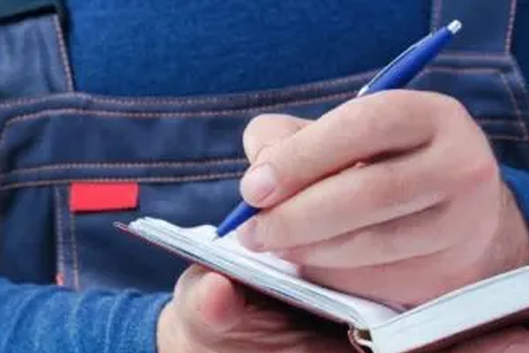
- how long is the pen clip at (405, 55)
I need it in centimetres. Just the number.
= 5.1
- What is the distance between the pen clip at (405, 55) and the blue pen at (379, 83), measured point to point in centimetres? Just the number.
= 1.8
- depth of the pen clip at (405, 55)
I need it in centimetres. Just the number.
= 90.9
